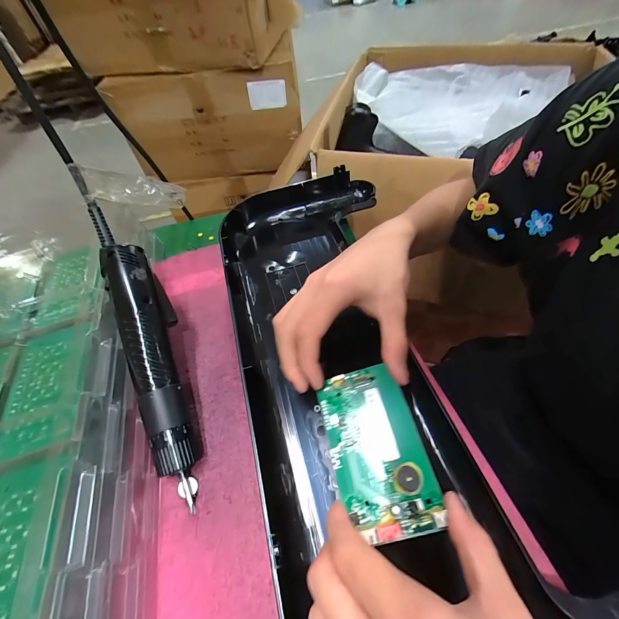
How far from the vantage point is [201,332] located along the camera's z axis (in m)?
0.327

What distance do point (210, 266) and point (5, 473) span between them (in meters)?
0.258

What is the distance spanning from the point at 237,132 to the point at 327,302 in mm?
890

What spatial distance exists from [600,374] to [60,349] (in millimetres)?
467

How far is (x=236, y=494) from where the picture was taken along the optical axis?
9.11 inches

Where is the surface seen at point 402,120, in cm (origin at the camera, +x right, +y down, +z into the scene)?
(18.5, -37.7, 61.2)

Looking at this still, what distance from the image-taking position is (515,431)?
1.157 feet

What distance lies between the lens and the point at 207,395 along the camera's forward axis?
28.5 centimetres

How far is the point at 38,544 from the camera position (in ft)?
0.597

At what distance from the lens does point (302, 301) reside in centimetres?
23.7

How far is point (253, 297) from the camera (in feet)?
1.133

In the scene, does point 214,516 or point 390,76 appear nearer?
point 214,516

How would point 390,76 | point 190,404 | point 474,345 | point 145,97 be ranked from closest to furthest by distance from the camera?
1. point 190,404
2. point 474,345
3. point 390,76
4. point 145,97

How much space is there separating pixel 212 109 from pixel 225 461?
993 mm

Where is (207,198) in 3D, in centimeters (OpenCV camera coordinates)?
(-36.1, -39.4, 108.4)

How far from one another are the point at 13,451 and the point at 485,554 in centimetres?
30.2

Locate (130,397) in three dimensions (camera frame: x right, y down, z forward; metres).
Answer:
(-0.150, 0.073, 0.256)

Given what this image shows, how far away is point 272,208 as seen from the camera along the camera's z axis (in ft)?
1.373

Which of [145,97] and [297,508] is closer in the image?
[297,508]

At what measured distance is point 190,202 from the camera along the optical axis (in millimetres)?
1084

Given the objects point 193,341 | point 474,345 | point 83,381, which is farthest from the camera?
point 474,345

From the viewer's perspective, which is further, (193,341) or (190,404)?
(193,341)

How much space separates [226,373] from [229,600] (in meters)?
0.161
